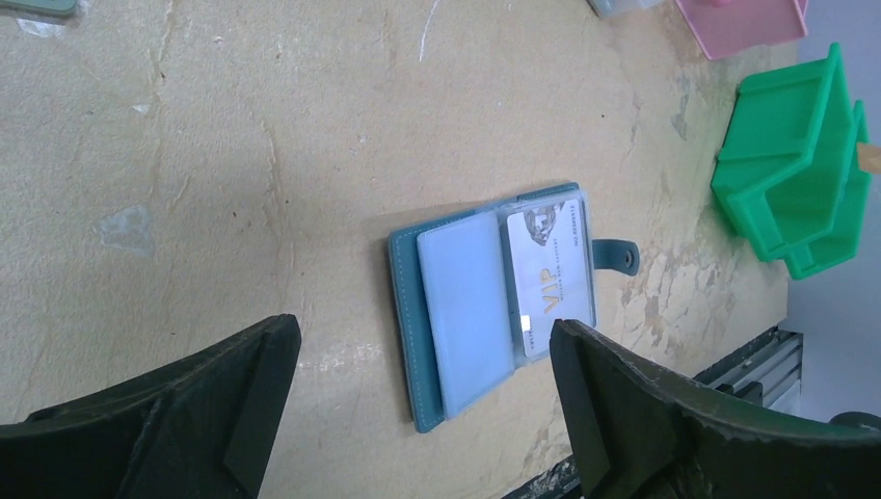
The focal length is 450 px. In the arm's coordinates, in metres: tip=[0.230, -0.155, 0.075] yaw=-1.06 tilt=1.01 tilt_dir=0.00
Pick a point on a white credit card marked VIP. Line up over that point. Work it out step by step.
White credit card marked VIP: at (545, 229)
Going straight down, the gripper lands at: (336, 305)
Gap right in the picture ≈ 0.122 m
Gap up in the picture ≈ 0.037 m
Picture right, in the arm's axes = (cos(yaw), sin(yaw)) = (cos(-1.06), sin(-1.06)) = (0.489, -0.872)
Picture up, in the arm's axes = (-sin(yaw), cos(yaw)) = (0.872, 0.489)
Move = gap right × picture right + gap up × picture up = 0.122 × (0.489, -0.872) + 0.037 × (0.872, 0.489) = (0.092, -0.088) m
New position = tip + move = (0.230, -0.155) + (0.092, -0.088) = (0.322, -0.243) m
Distance to move = √(0.092² + (-0.088)²) = 0.127 m
Already lined up (within 0.02 m)? 0.127 ≥ 0.02, so no
